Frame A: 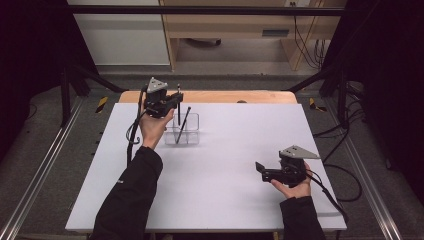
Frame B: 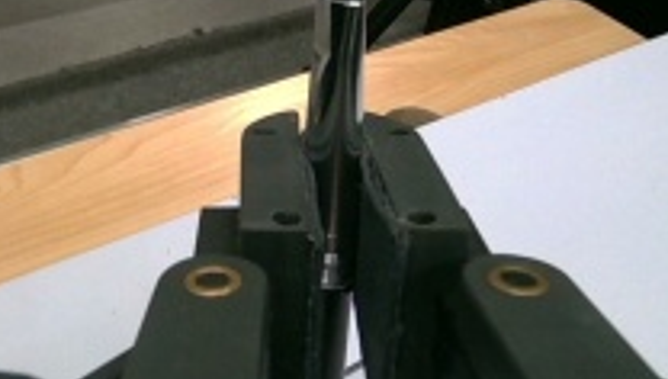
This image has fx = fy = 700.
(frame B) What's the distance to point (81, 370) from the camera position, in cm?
about 28.4 cm
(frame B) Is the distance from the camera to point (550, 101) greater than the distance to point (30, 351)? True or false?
true
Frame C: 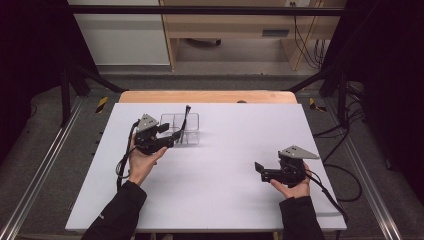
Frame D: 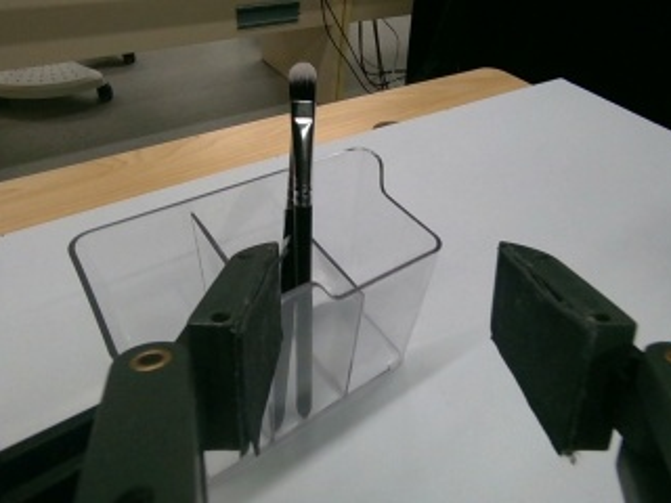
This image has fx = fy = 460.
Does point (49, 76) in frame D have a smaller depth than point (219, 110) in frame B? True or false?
false
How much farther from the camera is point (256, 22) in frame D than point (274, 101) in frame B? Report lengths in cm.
93.7 cm
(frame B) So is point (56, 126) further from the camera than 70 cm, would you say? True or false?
true
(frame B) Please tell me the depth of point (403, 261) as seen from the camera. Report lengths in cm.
about 8.1 cm
